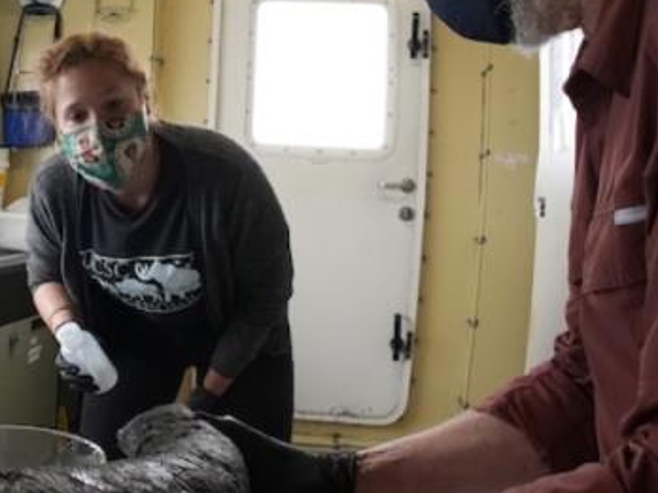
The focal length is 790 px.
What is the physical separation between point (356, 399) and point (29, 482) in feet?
11.8

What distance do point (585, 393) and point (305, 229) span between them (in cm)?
292

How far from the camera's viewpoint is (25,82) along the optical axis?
3.79 metres

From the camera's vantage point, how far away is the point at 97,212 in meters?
1.87

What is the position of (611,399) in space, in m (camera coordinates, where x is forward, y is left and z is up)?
(0.83, -0.25, -0.14)

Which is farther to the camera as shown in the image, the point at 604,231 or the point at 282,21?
the point at 282,21

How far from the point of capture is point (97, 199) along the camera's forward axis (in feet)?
6.13

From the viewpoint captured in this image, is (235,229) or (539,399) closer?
(539,399)

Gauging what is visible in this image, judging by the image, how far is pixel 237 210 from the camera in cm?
184

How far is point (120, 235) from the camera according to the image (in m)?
1.83

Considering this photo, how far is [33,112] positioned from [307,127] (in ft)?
4.55

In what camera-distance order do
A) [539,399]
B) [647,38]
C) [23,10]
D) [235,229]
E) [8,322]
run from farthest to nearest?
[23,10] → [8,322] → [235,229] → [539,399] → [647,38]

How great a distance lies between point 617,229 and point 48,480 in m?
0.53

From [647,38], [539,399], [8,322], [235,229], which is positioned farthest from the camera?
[8,322]

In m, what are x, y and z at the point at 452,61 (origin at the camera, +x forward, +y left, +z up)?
(3.95, -0.56, 0.90)

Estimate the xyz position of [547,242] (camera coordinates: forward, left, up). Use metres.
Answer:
(2.38, -0.57, 0.02)

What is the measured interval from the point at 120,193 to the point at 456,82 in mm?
2464

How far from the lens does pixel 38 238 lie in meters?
1.94

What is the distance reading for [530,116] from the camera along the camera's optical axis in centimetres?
399

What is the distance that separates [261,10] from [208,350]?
2420 millimetres

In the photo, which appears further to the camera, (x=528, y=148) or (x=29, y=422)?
(x=528, y=148)

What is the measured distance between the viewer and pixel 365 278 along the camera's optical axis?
156 inches

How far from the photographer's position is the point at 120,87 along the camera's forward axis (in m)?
1.76
